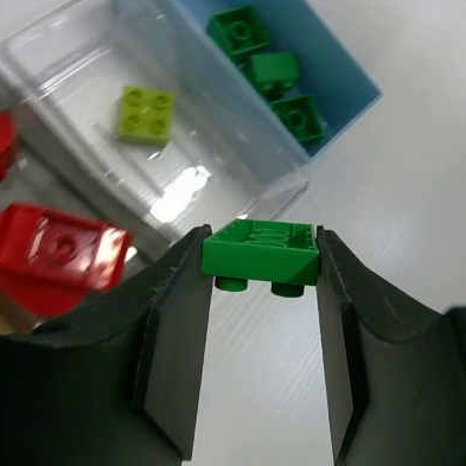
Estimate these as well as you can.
Input: Would a gripper starting at the right edge of the image have more or less risk of hitting the small green lego seen at (146, 109) than one at the left edge?
Output: less
Input: In the camera's view, which way, left or right, should the small green lego seen at (146, 109) be pushed to move it away from the gripper?
Output: left
